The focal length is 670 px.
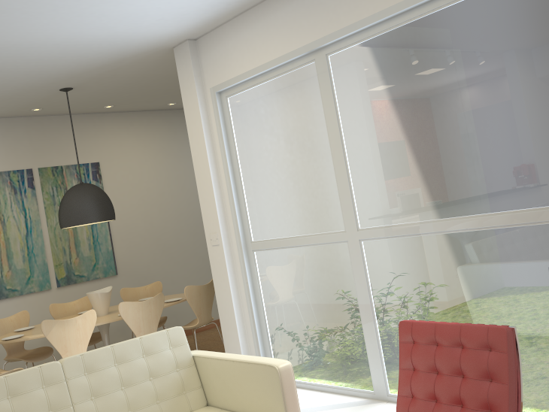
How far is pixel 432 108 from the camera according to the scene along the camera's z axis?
432 cm

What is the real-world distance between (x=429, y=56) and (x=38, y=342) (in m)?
5.91

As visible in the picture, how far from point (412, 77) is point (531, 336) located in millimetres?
1766

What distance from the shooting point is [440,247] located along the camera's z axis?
14.5 feet

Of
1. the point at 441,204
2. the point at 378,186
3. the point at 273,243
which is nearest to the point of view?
the point at 441,204

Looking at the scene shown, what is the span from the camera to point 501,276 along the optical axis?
411cm

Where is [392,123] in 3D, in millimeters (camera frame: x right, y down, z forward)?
(809, -564, 4575)

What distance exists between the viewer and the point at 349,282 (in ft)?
16.7

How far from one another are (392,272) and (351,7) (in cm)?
188

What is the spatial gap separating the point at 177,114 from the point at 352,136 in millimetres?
5158

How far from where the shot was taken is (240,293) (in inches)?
239

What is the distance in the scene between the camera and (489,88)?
3.99 metres

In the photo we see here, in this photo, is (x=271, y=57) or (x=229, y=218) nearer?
(x=271, y=57)

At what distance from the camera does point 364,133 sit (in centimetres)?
478

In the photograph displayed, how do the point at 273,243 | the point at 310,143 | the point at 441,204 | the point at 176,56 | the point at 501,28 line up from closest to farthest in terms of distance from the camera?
the point at 501,28
the point at 441,204
the point at 310,143
the point at 273,243
the point at 176,56

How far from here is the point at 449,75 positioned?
4.19 m

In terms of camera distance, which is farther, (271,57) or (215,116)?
(215,116)

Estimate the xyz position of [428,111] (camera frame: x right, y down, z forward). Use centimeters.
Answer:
(100, -61, 435)

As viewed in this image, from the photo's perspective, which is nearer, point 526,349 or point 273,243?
point 526,349

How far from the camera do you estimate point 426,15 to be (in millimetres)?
4251

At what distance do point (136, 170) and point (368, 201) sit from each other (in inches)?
195

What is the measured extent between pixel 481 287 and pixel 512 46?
1475 mm

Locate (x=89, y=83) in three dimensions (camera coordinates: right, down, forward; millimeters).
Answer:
(-1991, -1318, 7073)
